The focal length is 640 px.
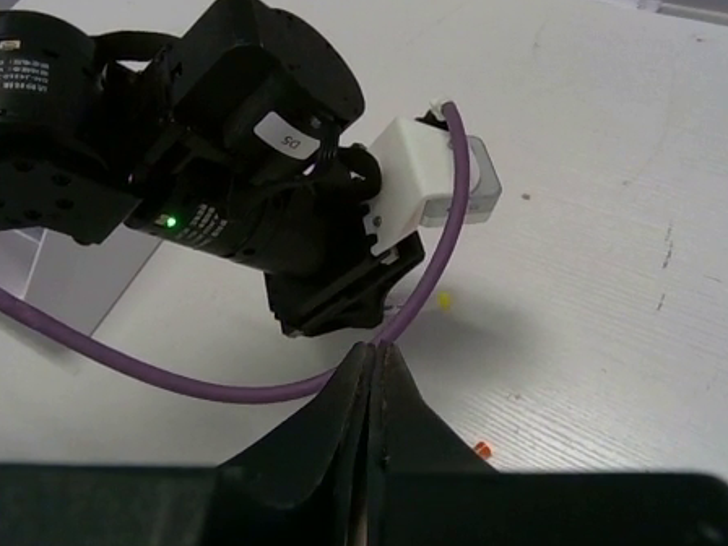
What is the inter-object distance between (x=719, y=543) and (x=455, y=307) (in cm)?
42.1

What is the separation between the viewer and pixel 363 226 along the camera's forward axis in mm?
344

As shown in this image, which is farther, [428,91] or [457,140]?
[428,91]

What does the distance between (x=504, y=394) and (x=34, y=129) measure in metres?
0.302

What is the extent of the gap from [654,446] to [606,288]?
4.32 inches

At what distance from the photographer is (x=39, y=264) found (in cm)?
46.3

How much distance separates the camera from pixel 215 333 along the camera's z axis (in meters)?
0.494

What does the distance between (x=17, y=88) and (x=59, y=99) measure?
1.3 centimetres

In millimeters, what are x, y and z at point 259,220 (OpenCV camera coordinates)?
(-49, -25, 307)

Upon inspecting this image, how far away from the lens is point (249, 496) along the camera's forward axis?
41 mm

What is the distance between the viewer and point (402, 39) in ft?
1.973

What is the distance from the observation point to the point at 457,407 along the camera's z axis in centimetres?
41.3

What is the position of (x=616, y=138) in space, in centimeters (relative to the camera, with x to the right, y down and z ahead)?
(19.6, -10.4, 48.3)

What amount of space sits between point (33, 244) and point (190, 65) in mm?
296

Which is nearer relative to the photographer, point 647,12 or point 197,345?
point 197,345

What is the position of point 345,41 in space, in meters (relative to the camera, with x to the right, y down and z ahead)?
(-0.017, -0.223, 0.621)

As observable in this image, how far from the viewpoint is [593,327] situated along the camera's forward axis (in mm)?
414

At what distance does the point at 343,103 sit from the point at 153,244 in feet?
1.096

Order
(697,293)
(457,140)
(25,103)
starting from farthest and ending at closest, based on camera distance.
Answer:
1. (697,293)
2. (457,140)
3. (25,103)

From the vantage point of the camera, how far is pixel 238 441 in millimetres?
444

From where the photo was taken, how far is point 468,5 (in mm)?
600

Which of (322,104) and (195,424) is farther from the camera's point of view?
(195,424)

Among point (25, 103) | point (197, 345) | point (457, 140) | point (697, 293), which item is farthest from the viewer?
point (197, 345)
